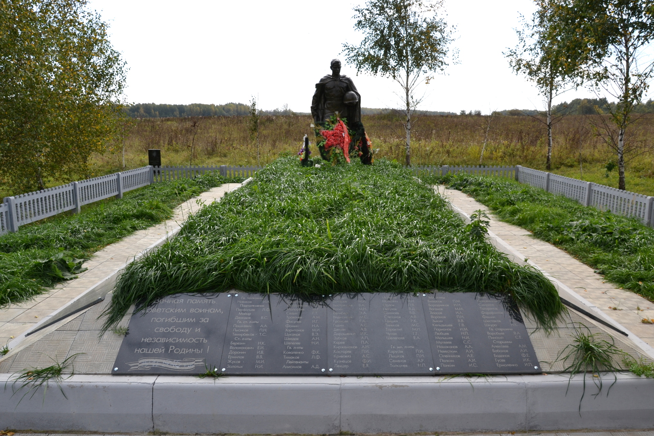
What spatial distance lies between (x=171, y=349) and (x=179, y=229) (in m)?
2.22

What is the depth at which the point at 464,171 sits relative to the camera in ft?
49.7

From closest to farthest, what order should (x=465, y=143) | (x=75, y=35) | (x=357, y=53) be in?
(x=75, y=35) < (x=357, y=53) < (x=465, y=143)

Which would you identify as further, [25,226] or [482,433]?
[25,226]

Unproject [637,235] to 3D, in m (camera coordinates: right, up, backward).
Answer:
(4.66, -0.26, -6.61)

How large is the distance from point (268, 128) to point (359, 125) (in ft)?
54.8

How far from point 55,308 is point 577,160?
18905 mm

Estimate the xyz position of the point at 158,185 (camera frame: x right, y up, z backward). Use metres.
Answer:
(-5.13, 1.00, -13.42)

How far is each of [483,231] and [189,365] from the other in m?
3.14

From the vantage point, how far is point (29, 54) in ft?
30.9

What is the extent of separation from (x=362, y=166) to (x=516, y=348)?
881 centimetres

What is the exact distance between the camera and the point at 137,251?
693 cm

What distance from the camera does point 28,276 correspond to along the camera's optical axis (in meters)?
5.40

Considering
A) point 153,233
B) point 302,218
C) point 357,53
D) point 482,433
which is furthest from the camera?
point 357,53

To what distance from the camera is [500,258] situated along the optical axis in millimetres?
3922

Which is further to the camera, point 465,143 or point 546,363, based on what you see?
point 465,143

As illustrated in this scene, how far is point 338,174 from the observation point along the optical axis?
31.4 feet

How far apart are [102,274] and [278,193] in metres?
2.87

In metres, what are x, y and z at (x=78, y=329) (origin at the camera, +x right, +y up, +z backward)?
(-1.87, -0.84, -3.32)

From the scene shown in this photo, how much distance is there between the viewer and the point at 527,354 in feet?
10.3

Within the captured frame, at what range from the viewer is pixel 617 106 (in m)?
11.2

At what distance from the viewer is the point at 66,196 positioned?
387 inches
